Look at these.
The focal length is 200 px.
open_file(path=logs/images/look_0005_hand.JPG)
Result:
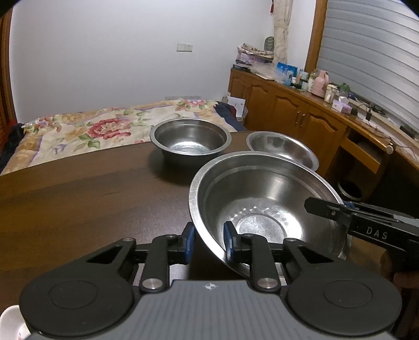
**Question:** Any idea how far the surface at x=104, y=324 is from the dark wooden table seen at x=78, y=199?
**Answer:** Somewhere around 9.1 inches.

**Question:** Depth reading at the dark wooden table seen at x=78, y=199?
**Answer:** Maybe 8.4 inches.

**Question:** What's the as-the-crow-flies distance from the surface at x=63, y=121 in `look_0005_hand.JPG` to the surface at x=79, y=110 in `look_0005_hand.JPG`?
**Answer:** Best guess: 32.5 inches.

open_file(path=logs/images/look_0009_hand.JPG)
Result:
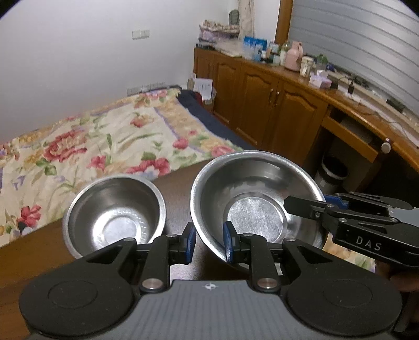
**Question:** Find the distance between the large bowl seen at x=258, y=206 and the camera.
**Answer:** Estimated at 8.2 inches.

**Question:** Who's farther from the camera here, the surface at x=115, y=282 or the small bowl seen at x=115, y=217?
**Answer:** My answer is the small bowl seen at x=115, y=217.

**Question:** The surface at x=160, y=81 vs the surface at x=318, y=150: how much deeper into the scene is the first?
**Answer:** 25.1 inches farther.

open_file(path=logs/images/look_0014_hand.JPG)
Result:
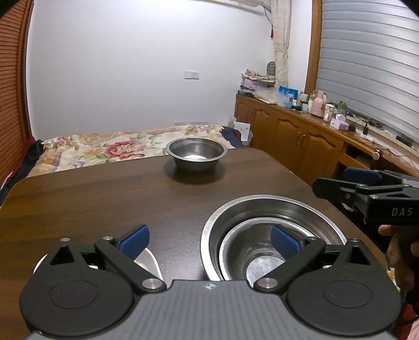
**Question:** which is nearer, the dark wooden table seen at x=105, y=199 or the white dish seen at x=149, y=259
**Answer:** The white dish, it seems.

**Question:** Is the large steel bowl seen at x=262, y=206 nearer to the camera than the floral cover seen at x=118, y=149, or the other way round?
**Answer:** The large steel bowl is closest.

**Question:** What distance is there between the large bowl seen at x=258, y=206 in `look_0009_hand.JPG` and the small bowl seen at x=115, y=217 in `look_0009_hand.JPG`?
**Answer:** Approximately 7.0 inches.

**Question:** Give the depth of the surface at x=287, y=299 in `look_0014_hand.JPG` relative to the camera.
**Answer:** 2.0 inches from the camera.

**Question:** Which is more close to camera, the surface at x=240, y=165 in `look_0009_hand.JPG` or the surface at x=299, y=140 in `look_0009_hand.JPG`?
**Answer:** The surface at x=240, y=165 in `look_0009_hand.JPG`, by the look of it.

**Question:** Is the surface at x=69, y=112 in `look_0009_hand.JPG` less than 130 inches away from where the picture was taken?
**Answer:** Yes

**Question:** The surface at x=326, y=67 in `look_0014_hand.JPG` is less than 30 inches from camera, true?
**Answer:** No

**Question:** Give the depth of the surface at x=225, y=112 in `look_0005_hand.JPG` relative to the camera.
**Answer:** Around 49.4 inches.

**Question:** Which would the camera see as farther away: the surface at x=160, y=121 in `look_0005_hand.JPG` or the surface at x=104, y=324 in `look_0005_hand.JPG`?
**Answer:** Probably the surface at x=160, y=121 in `look_0005_hand.JPG`.

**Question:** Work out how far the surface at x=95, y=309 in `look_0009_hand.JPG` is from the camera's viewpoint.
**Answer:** Maybe 1.6 inches.

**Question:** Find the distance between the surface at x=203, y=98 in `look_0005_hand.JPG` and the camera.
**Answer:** Around 81.6 inches.

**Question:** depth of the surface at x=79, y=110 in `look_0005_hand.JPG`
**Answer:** Its depth is about 60.0 inches.

